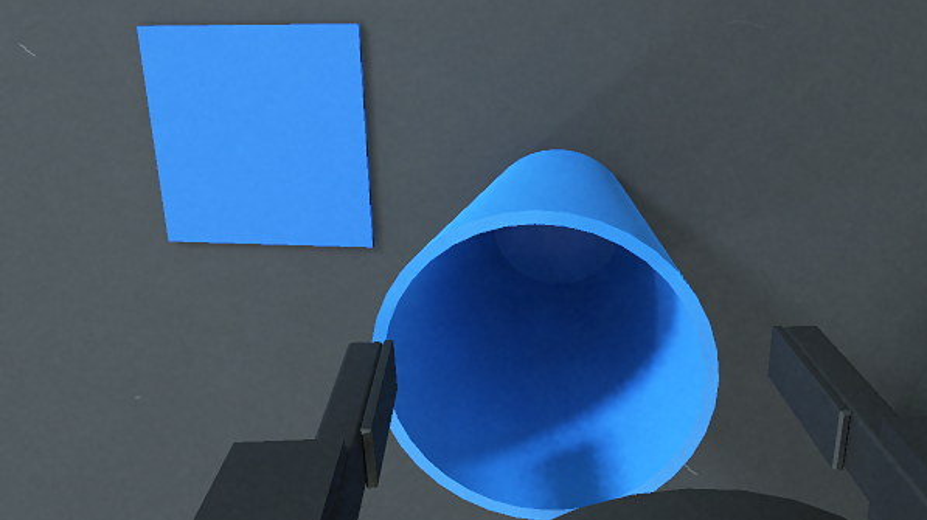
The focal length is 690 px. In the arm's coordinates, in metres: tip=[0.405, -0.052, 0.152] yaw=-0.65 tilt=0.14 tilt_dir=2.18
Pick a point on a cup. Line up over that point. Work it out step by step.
Cup: at (548, 346)
Where the gripper would land: (582, 211)
Gap right in the picture ≈ -0.011 m
Gap up in the picture ≈ -0.032 m
Picture right, in the arm's axes = (cos(yaw), sin(yaw)) = (cos(-0.65), sin(-0.65)) = (0.796, -0.605)
Picture up, in the arm's axes = (-sin(yaw), cos(yaw)) = (0.605, 0.796)
Move = gap right × picture right + gap up × picture up = -0.011 × (0.796, -0.605) + (-0.032) × (0.605, 0.796) = (-0.028, -0.019) m
Target = tip + move = (0.405, -0.052) + (-0.028, -0.019) = (0.377, -0.071) m
Distance to move = √((-0.028)² + (-0.019)²) = 0.034 m
Lined up already (within 0.02 m)? 0.034 ≥ 0.02, so no
